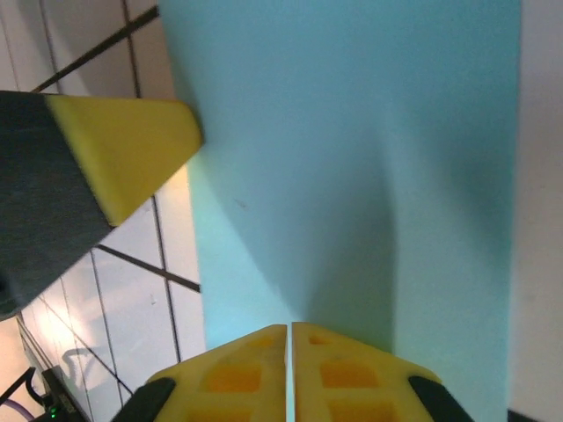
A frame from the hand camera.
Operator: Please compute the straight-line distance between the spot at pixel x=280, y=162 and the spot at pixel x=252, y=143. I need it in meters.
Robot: 0.011m
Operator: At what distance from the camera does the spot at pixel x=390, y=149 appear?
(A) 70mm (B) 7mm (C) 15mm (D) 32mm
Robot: A
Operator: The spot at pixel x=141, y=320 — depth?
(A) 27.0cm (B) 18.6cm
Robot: B
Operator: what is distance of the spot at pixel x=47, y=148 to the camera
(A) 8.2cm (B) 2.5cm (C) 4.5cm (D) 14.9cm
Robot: A
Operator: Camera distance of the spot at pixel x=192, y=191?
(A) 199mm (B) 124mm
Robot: B
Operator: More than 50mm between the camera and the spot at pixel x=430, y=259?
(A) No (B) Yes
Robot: B
